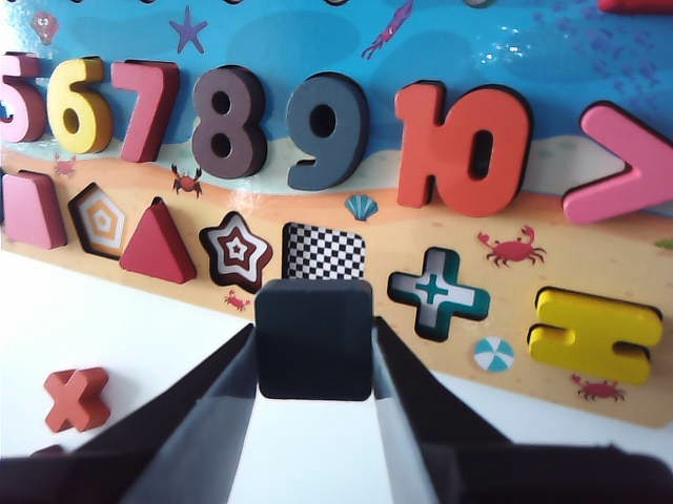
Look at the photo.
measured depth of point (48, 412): 25.5 cm
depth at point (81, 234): 23.6 cm
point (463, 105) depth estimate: 14.4 cm
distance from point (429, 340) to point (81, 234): 17.6 cm
